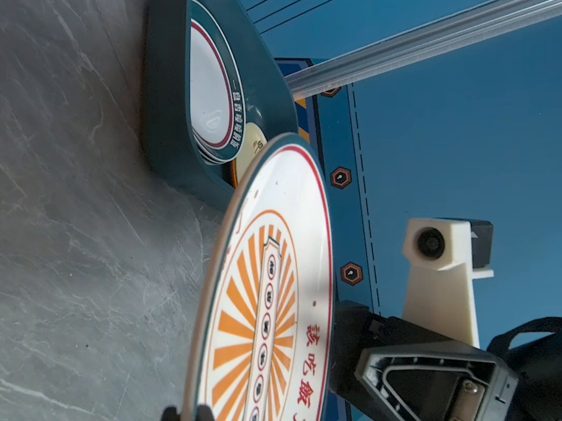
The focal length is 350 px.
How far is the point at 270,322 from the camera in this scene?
0.563ft

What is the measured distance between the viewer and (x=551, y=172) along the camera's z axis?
2.394 ft

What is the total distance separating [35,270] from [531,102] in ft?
2.692

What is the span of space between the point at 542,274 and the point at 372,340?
56.1cm

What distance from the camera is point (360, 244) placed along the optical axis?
80.5cm

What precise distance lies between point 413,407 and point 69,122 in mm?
305

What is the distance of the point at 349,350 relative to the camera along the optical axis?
28.0cm

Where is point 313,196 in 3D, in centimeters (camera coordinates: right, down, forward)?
(1.5, -0.7, 20.1)

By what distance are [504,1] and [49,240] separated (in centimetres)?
81.7

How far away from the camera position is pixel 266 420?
166 mm

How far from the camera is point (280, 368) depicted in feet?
0.604

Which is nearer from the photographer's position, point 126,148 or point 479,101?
point 126,148

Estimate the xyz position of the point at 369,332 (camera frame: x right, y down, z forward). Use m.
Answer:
(0.064, 0.089, 0.288)

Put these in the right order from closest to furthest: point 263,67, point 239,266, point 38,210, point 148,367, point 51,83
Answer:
point 239,266 < point 38,210 < point 51,83 < point 148,367 < point 263,67

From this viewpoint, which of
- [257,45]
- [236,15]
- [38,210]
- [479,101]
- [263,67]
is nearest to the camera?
[38,210]

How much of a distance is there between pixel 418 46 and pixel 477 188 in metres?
0.275

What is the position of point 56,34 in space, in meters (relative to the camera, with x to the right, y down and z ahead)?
(-0.182, -0.137, 0.253)

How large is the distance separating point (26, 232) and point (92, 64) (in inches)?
6.37

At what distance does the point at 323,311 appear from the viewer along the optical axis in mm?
229

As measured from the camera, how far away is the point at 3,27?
0.689 feet

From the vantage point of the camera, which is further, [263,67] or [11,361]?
[263,67]

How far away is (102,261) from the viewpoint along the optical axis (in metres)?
0.269

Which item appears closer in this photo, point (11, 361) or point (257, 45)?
point (11, 361)
